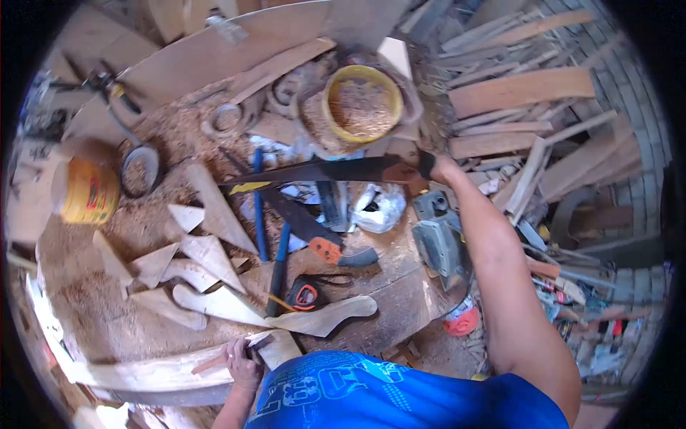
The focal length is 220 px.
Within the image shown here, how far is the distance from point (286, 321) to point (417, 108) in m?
0.56

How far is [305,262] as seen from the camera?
0.49 meters

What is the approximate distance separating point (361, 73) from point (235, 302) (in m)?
0.58

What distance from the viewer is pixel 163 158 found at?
40.7 centimetres

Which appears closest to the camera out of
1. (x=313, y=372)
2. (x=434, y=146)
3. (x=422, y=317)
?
(x=313, y=372)

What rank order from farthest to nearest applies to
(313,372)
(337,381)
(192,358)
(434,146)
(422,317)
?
(434,146) > (422,317) > (192,358) > (313,372) > (337,381)

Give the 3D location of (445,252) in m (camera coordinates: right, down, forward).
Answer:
(0.244, 0.083, 0.475)

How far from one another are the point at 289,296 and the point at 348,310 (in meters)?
0.14

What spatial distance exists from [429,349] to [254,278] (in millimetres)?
1533

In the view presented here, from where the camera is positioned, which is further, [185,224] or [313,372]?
[185,224]

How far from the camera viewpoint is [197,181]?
1.344 ft

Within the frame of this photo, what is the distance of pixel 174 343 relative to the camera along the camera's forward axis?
0.40 meters

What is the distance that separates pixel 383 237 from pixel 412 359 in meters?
1.16

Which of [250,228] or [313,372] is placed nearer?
[313,372]

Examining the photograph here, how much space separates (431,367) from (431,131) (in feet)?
6.27

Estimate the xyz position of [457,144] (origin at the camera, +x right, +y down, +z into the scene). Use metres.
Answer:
(0.804, -0.512, 1.328)

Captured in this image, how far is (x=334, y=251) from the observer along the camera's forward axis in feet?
1.60

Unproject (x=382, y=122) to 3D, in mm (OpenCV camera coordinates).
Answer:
(87, -208, 447)

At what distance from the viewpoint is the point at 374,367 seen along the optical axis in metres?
0.28

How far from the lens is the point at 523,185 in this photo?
45.30 inches

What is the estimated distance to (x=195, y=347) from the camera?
1.357 ft

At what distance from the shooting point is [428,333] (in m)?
1.32

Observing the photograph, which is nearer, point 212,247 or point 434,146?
point 212,247
